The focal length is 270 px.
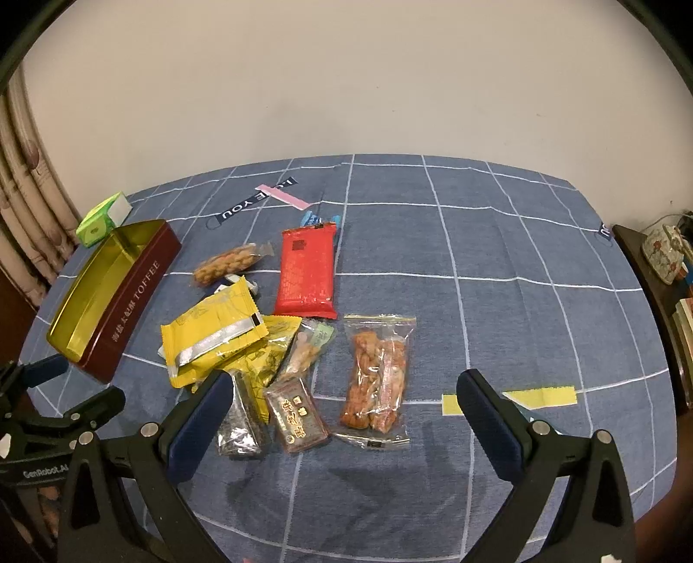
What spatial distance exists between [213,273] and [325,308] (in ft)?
0.428

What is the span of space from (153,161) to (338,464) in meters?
0.718

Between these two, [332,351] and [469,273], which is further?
[469,273]

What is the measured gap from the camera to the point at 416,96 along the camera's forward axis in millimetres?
345

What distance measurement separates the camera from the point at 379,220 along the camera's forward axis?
0.315 metres

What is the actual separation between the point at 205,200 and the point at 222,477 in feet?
1.412

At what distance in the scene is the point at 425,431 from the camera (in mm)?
169

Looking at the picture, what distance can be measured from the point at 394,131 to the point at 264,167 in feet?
0.823

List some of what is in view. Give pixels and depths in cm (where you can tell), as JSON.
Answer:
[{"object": "peanut bar", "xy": [228, 264], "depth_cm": 26.4}, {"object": "small brown packet", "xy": [297, 418], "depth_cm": 16.3}, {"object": "green tissue pack", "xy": [101, 221]}, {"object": "red packet", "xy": [309, 272], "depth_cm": 25.2}]

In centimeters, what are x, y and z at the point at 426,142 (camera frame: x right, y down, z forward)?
(14.5, -27.1, 40.6)

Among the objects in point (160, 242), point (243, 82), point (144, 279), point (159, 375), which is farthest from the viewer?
point (243, 82)

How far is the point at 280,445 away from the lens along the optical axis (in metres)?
0.172

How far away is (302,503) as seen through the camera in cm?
14.3

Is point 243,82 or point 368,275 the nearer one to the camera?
point 368,275

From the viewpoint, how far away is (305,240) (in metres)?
0.273

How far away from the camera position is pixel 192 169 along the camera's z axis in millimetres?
489

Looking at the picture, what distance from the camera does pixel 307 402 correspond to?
168 millimetres

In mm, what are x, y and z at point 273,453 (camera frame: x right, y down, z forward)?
(-53, 118, 168)
